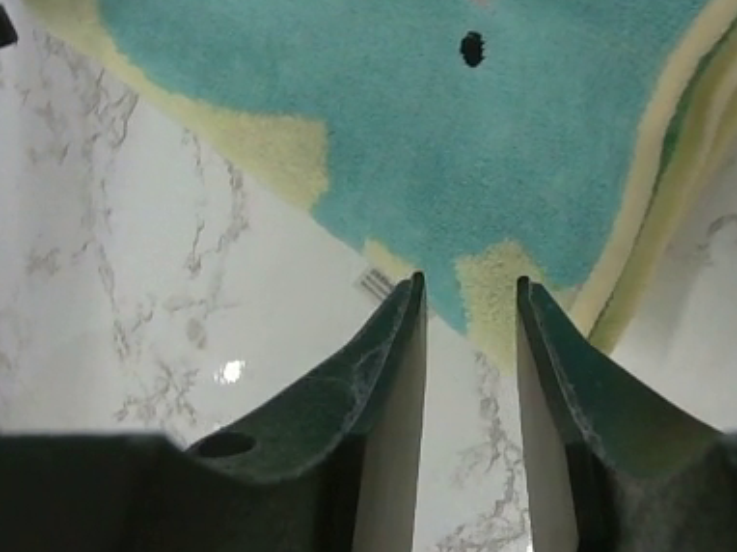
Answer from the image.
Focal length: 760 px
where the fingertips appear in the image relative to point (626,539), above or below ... above
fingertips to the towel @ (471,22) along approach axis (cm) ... 7.4
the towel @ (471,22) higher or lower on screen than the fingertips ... higher
